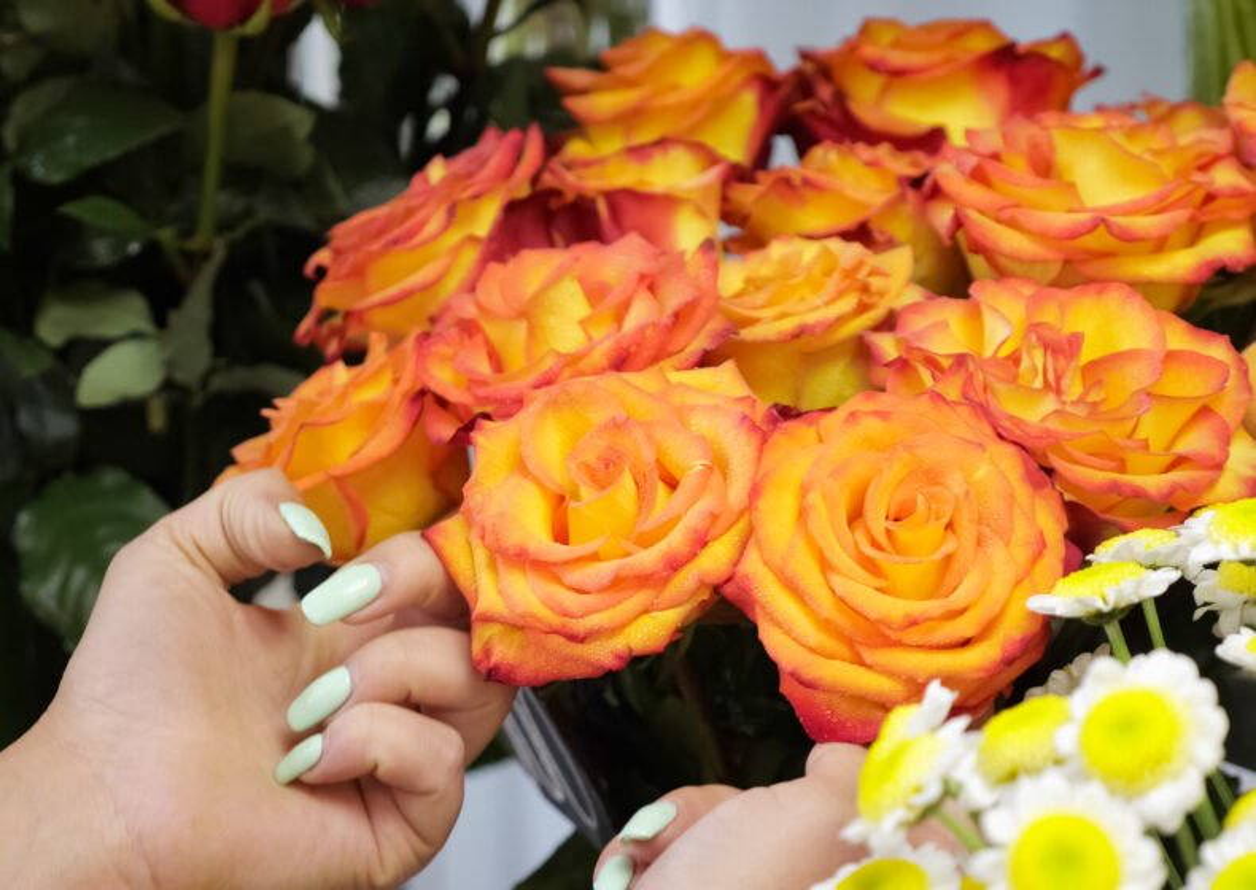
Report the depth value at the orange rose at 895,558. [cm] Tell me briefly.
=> Around 38 centimeters.
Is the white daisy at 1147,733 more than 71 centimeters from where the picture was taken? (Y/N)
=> N.
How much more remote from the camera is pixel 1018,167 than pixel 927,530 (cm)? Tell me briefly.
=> Pixel 1018,167 is farther by 8 centimeters.
